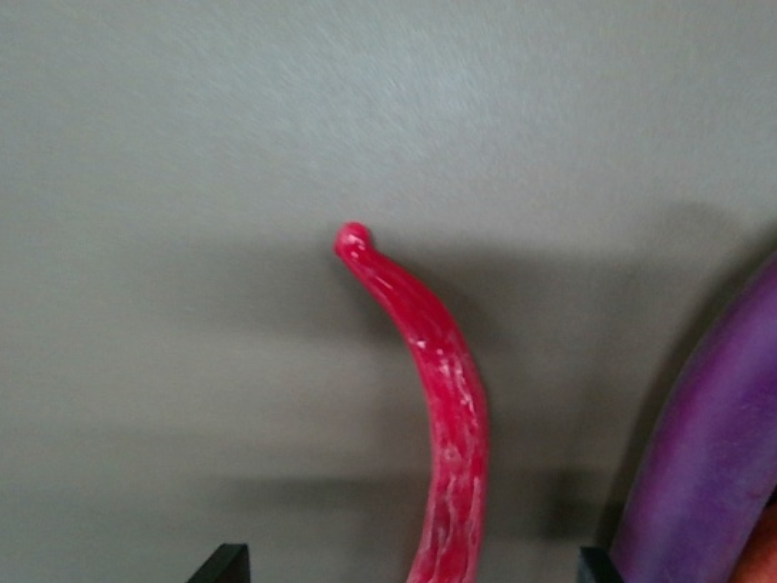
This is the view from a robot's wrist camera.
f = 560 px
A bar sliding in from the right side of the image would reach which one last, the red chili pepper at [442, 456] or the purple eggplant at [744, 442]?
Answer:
The red chili pepper.
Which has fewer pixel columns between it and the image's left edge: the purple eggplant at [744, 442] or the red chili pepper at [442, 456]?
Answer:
The red chili pepper.
